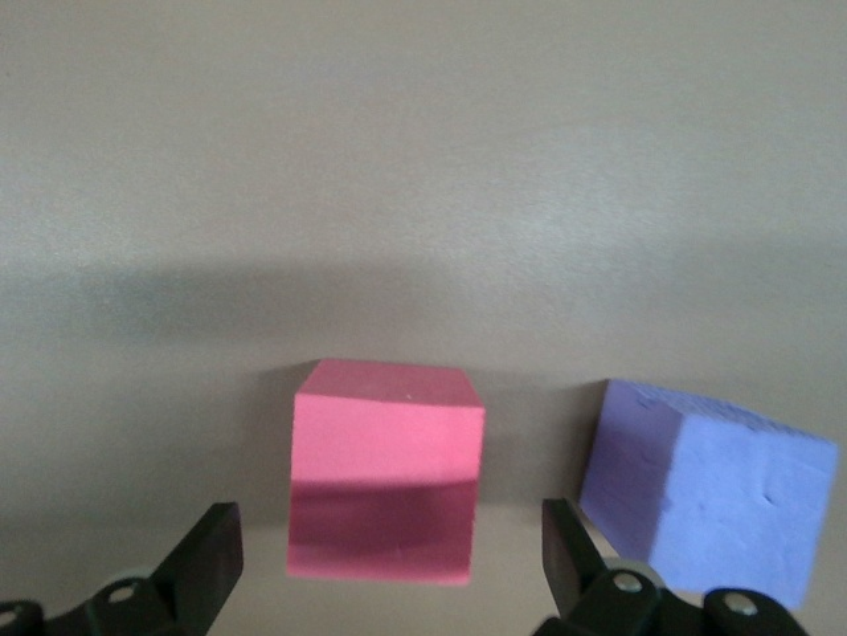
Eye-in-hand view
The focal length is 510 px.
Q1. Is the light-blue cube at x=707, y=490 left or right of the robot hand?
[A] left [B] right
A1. [B]

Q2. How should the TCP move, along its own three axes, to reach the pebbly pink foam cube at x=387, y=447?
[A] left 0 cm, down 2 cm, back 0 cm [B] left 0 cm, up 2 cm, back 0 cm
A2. [B]

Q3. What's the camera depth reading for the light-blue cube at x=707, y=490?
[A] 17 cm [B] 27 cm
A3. [A]

